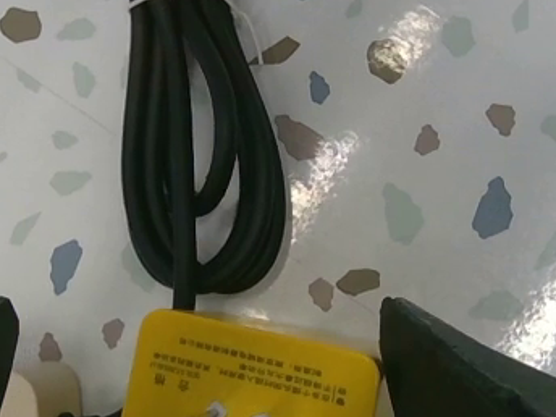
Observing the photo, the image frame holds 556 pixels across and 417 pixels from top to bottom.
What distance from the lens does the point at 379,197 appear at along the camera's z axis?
20.9cm

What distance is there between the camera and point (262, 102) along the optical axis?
0.206 meters

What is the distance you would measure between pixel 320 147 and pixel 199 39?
54mm

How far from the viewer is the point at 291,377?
0.466 feet

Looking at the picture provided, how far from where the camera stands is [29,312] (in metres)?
0.219

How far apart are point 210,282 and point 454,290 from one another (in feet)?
0.251

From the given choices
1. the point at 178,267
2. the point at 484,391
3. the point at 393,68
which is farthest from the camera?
the point at 393,68

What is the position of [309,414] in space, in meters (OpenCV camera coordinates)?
(0.007, 0.046, 0.140)

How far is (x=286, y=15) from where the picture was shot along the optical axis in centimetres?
22.4

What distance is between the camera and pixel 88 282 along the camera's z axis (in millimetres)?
218

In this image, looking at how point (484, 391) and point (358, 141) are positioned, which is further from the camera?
point (358, 141)

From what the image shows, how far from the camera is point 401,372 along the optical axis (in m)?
0.133

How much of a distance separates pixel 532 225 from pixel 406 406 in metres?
0.096

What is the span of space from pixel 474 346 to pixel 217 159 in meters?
0.104

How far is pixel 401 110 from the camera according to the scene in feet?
0.699

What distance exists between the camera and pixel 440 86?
21.3cm

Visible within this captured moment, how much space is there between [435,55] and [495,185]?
4.7cm

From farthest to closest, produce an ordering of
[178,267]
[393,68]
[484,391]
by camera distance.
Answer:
[393,68], [178,267], [484,391]

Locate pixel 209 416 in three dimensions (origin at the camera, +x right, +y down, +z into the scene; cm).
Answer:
(-1.6, 4.8, 14.4)

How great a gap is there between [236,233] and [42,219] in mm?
76

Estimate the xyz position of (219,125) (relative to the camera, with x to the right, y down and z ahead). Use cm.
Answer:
(-1.9, -2.6, 19.6)

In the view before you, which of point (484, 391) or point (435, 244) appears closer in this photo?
point (484, 391)

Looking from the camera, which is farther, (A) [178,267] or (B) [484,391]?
(A) [178,267]
